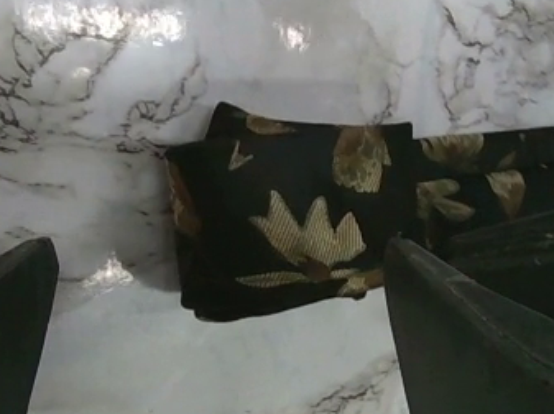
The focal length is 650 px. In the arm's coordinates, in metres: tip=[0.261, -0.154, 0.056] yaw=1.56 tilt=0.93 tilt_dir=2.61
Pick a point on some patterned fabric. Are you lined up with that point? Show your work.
Patterned fabric: pixel (288, 207)
Spot straight below the gripper: (178, 241)
Error right in the image ~ 0.022 m
Error up in the image ~ 0.009 m
Image right, in the arm's axes = (cos(yaw), sin(yaw)) = (cos(1.56), sin(1.56)) = (0.011, 1.000)
Image up, in the arm's axes = (-sin(yaw), cos(yaw)) = (-1.000, 0.011)
Move = error right * image right + error up * image up = 0.022 * (0.011, 1.000) + 0.009 * (-1.000, 0.011) = (-0.009, 0.022) m
Target = tip + move = (0.261, -0.154) + (-0.009, 0.022) = (0.252, -0.132) m
Distance to move = sqrt((-0.009)**2 + 0.022**2) = 0.024 m
Lined up (within 0.02 m)? 0.024 >= 0.02, so no
